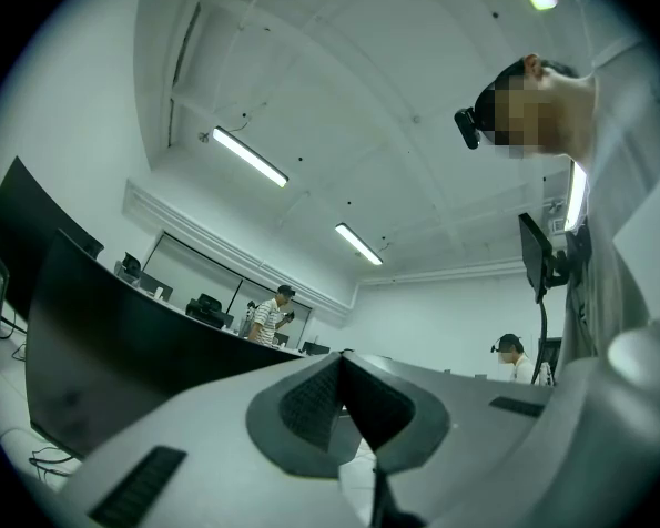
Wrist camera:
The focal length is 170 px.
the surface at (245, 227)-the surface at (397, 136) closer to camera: surface at (397, 136)
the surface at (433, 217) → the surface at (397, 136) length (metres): 1.48
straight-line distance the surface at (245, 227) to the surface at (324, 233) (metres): 1.63
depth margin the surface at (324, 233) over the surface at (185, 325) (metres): 3.45
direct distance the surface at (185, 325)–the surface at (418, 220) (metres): 3.12
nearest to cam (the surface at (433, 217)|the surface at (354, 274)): surface at (433, 217)
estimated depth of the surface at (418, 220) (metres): 2.64
